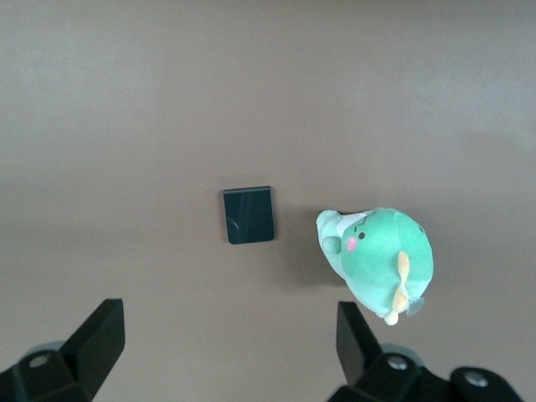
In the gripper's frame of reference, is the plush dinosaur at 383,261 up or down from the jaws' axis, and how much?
The up/down move of the end effector in its own frame that lines it up with the plush dinosaur at 383,261 is 2.3 in down.
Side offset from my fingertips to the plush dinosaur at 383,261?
The side-to-side move that centers the gripper on the plush dinosaur at 383,261 is 5.9 in right.
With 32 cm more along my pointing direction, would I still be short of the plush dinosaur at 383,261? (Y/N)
N
